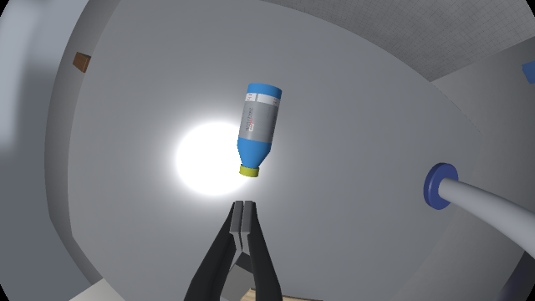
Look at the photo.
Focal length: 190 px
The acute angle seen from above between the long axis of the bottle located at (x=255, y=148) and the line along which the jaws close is 77°.
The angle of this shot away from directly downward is 11°.
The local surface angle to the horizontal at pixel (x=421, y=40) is 90°.
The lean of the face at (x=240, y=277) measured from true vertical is 90°.
